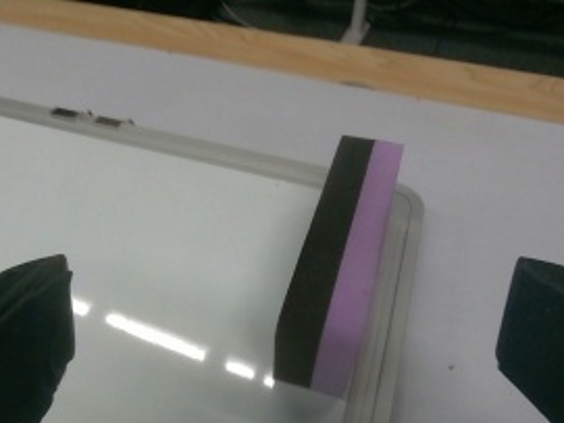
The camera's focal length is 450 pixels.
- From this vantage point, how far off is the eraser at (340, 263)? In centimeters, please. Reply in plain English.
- Relative to the camera, the eraser at (340, 263) sits at a depth of 16 centimeters.
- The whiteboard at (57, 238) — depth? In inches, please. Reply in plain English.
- From the viewpoint of this photo, the whiteboard at (57, 238) is 9 inches away.
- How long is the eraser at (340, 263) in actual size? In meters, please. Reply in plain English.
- The true length of the eraser at (340, 263), not its pixel size, is 0.11 meters.
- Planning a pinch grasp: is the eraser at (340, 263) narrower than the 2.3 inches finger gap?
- yes
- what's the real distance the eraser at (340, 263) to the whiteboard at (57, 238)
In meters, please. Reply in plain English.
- Measured point to point, the eraser at (340, 263) and the whiteboard at (57, 238) are 0.15 meters apart.
